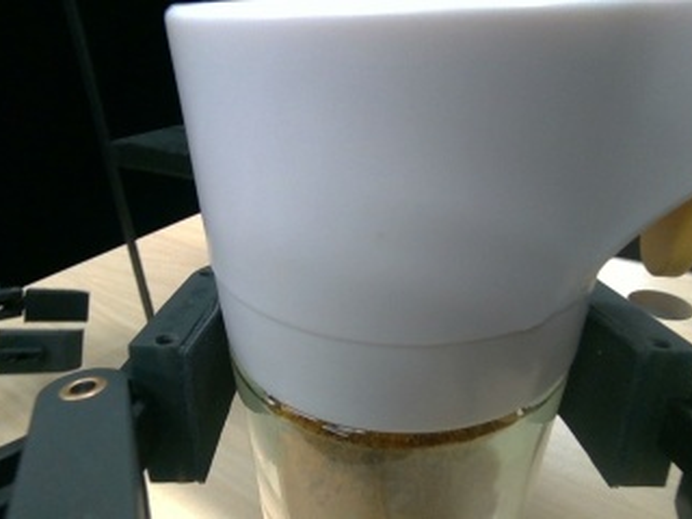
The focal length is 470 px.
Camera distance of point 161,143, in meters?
0.271
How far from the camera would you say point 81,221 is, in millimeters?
1206
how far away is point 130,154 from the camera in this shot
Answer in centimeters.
27.2
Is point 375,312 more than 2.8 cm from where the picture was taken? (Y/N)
Y.
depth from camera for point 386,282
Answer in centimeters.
5.2
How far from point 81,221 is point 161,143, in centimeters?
110.1
